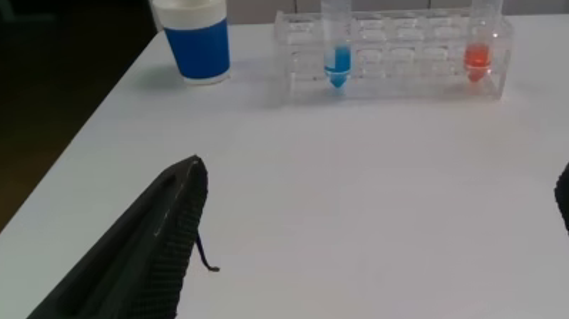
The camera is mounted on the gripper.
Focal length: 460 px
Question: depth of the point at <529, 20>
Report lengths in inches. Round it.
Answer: approximately 25in

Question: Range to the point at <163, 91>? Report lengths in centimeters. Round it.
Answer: approximately 55cm

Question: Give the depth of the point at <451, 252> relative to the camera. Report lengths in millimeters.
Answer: approximately 309mm

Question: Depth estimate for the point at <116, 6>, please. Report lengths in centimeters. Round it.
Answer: approximately 320cm

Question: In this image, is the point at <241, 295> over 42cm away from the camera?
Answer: nope

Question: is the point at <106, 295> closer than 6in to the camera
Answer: yep

